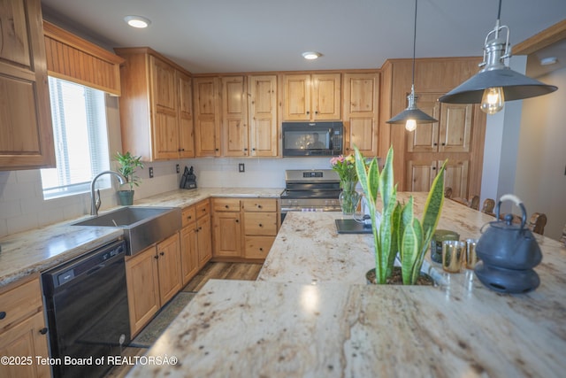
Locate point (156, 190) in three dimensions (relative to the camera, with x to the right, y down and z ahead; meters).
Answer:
(-1.48, 0.02, 3.47)

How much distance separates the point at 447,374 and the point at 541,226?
5.54 feet

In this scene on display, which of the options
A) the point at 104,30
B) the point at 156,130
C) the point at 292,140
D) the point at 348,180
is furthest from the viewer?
the point at 292,140

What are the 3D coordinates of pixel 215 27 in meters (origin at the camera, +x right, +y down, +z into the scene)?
(-0.54, -1.28, 2.34)

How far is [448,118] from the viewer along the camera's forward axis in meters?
3.29

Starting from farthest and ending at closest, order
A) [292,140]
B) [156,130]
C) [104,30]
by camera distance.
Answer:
[292,140]
[156,130]
[104,30]

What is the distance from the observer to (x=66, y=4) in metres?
1.97

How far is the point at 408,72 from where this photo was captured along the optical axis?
3.23m

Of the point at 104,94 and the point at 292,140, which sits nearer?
the point at 104,94

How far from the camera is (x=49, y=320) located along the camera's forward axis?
4.71 feet

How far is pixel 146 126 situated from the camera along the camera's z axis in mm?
2812

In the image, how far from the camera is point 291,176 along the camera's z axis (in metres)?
3.97

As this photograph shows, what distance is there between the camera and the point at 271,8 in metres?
2.05

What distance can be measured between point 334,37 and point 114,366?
9.83ft

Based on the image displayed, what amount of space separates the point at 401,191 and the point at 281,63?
1.99 metres

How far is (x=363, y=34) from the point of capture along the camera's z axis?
8.34 feet

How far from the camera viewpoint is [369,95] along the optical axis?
358 centimetres

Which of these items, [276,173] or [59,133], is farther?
[276,173]

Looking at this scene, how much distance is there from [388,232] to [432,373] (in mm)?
463

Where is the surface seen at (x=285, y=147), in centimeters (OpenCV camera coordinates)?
(3, -52, 371)

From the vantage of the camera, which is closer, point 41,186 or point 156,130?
point 41,186

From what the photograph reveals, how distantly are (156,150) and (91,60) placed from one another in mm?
909

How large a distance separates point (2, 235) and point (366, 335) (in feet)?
7.10
